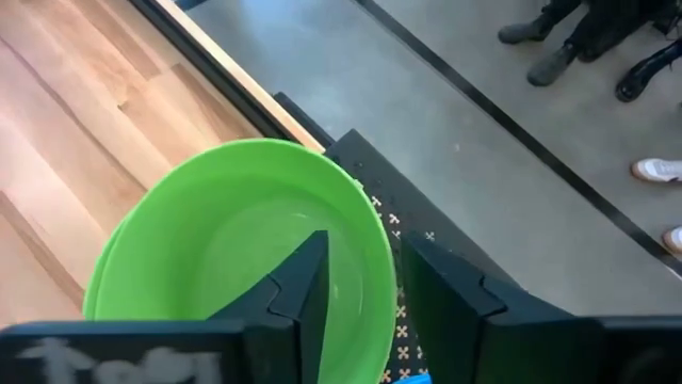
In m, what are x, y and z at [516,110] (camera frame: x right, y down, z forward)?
(0.807, -0.367, 1.573)

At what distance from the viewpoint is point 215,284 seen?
0.587 feet

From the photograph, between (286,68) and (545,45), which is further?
(545,45)

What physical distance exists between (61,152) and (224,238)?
0.295m

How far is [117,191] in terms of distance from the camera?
13.81 inches

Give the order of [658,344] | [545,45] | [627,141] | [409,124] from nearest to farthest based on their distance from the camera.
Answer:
1. [658,344]
2. [409,124]
3. [627,141]
4. [545,45]

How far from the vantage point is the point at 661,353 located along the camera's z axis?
0.035 m

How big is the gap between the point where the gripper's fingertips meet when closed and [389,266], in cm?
4.9

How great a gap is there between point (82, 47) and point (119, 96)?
8.3 cm

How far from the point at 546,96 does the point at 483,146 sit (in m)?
0.485

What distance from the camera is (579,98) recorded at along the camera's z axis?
1.664 metres

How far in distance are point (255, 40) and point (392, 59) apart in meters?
0.609

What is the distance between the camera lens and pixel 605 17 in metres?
1.432

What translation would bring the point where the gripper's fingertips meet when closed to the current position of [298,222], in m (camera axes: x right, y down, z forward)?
(-0.032, -0.002, 0.074)

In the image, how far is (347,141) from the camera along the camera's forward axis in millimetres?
238

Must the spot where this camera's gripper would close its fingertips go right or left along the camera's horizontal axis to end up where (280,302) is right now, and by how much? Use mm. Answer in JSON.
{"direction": "left", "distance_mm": 21}

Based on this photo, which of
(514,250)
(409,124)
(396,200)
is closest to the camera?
(396,200)

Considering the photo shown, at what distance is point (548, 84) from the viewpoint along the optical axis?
5.394ft

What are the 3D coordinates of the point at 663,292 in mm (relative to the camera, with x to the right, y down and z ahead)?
(1282, 402, 1360)

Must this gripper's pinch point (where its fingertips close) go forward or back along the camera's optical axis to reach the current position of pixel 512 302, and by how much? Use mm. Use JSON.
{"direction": "back", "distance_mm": 45}

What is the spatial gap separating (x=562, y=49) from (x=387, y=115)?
92.0cm

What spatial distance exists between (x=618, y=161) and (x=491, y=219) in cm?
75.3

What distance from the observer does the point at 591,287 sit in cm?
131.6

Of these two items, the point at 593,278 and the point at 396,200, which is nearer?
the point at 396,200

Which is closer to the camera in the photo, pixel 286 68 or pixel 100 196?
pixel 100 196

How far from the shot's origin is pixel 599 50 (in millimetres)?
1698

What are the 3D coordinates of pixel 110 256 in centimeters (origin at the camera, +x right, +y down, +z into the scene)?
(-9.1, 2.6, 13.6)
